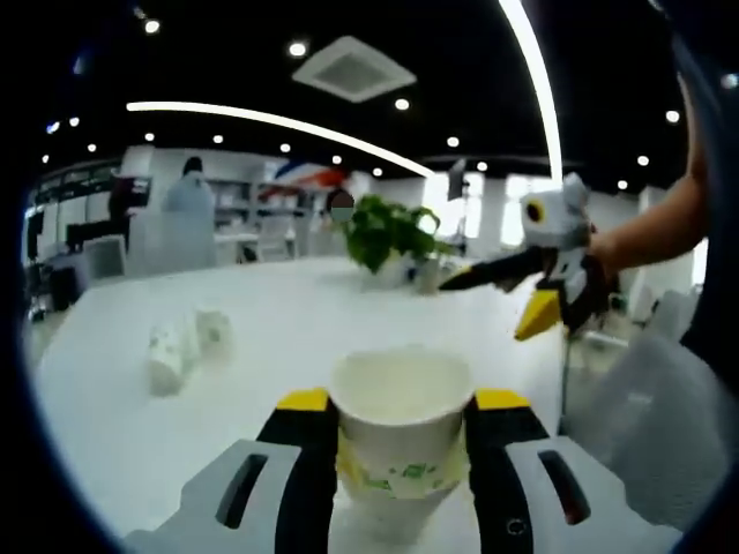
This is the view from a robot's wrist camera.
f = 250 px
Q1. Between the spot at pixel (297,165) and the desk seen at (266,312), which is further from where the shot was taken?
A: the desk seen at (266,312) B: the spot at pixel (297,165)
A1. B

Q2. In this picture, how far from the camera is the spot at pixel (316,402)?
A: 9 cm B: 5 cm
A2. A

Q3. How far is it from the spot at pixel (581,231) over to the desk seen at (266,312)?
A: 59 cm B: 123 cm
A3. A

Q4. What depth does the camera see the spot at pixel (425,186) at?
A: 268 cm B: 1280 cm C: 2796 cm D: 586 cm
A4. D

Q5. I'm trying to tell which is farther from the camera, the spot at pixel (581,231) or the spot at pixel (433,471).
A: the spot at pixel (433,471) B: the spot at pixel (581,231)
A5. B

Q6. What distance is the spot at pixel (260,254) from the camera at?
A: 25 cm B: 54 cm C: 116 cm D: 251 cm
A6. D

